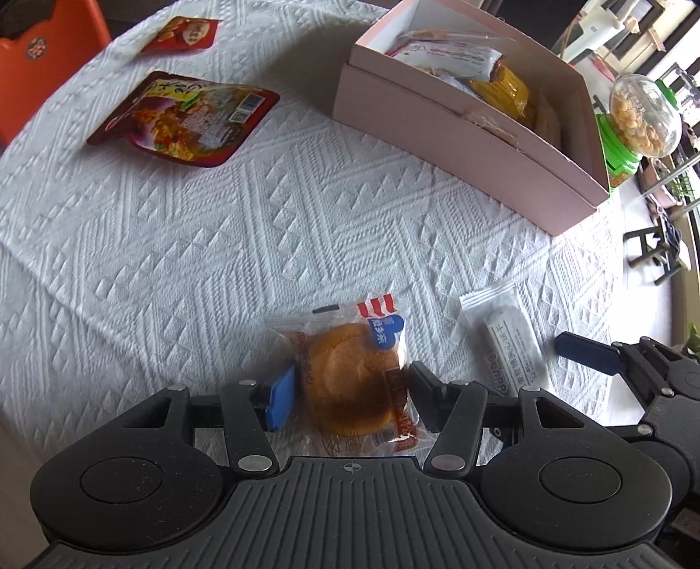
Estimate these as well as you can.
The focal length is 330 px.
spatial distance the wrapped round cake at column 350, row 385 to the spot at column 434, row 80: 0.17 meters.
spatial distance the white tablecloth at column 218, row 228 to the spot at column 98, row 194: 0.10 meters.
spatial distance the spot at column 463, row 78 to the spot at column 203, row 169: 0.23 meters.
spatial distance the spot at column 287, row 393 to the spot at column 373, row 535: 0.08 meters.
